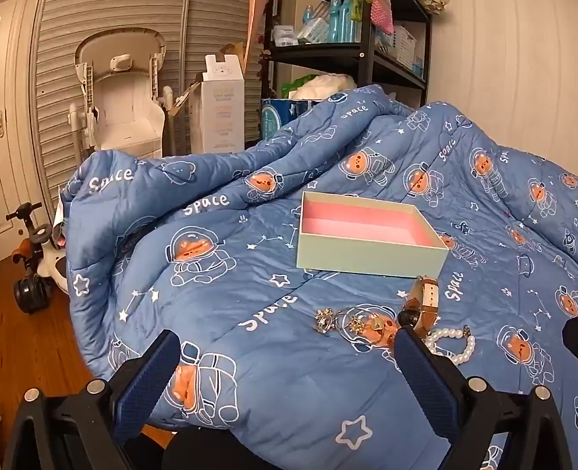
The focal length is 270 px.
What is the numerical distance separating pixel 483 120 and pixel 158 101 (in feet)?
5.575

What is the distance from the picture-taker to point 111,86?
96.0 centimetres

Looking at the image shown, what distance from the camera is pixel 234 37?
4.603 feet

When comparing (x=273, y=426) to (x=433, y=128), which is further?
(x=433, y=128)

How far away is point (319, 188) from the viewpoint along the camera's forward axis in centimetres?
52.5

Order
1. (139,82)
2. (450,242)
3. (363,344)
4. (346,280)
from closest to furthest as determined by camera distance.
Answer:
(363,344) < (346,280) < (450,242) < (139,82)

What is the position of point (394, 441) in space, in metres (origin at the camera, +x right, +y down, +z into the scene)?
(0.077, 0.147, 0.139)

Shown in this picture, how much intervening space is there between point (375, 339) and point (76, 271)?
360 mm

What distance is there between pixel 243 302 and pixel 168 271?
10.4cm

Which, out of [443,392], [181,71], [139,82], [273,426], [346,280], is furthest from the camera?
[181,71]

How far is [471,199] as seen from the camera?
1.722ft

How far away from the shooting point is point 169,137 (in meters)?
1.212

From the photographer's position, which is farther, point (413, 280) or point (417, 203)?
point (417, 203)

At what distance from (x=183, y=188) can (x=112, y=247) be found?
0.442 feet

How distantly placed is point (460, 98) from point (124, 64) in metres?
1.735

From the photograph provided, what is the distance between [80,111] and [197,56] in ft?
2.564

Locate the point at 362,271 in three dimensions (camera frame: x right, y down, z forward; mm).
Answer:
(94, 46, 328)

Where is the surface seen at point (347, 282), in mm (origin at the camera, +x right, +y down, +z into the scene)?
(70, 57, 311)

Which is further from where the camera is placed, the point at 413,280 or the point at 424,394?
the point at 413,280

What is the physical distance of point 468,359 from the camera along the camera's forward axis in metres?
0.204

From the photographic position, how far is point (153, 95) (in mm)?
1089

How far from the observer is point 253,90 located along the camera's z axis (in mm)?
1564

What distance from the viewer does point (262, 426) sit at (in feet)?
0.527
